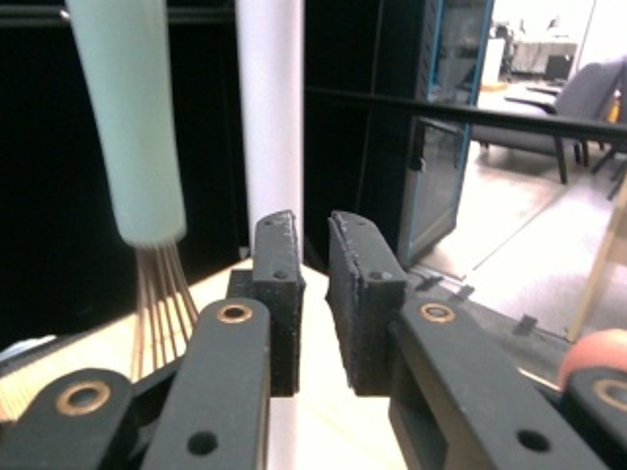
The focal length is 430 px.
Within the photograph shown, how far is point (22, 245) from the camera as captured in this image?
1046 millimetres

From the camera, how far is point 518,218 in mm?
2394

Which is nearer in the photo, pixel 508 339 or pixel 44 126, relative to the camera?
pixel 44 126

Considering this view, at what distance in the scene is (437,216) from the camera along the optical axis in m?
2.011

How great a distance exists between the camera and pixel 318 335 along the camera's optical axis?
537 mm

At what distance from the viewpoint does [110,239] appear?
1212 mm

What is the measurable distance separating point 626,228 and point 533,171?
1.954 metres

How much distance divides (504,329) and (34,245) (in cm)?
151.8

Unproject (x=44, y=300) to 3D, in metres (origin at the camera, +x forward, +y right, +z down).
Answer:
(1.138, -0.756, 0.184)

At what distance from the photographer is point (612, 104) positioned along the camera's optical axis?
3001 millimetres

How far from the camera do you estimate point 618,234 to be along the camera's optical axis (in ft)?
4.287

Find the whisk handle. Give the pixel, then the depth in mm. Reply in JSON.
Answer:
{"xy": [128, 118], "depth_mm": 113}

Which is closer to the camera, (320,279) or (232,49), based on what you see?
(320,279)

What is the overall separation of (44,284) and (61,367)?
784 mm

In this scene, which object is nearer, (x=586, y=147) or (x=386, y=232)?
(x=386, y=232)

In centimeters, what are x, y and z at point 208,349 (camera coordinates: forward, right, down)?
(6.2, -1.6, 1.7)

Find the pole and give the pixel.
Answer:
[271, 108]

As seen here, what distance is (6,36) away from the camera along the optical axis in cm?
87.1

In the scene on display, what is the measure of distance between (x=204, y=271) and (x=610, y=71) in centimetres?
276.4
